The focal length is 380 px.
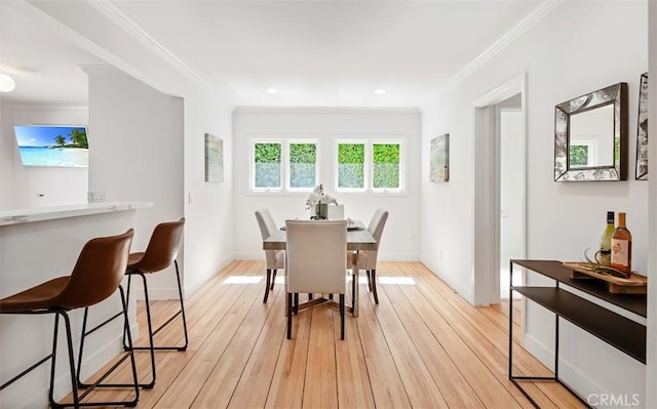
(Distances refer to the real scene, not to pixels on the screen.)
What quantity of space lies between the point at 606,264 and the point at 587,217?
42cm

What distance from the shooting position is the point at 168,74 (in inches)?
148

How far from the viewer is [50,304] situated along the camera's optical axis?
5.36ft

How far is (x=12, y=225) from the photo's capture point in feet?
6.04

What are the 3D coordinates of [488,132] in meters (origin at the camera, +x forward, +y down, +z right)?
(4.00, -0.75, 1.67)

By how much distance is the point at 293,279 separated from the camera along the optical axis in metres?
3.17

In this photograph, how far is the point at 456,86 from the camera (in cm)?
459

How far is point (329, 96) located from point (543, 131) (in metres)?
3.32

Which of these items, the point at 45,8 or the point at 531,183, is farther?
the point at 531,183

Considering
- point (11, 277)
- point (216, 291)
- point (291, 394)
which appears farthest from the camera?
point (216, 291)

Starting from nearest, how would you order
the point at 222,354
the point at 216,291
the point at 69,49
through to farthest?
the point at 222,354
the point at 69,49
the point at 216,291

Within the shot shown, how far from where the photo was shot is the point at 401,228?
253 inches

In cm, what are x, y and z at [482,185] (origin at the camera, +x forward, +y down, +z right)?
(402, -21, 163)

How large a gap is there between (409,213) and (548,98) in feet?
12.7

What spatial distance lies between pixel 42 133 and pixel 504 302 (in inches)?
269

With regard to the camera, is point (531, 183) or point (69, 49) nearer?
point (531, 183)

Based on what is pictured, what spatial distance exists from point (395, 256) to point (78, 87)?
5204 mm

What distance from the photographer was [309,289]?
125 inches

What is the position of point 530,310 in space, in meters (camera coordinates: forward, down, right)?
(2.86, 0.79, 1.51)

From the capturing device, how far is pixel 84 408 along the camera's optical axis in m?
2.11

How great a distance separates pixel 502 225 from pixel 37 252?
5835 millimetres

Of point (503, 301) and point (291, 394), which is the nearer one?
point (291, 394)

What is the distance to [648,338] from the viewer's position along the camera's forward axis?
3.94 ft
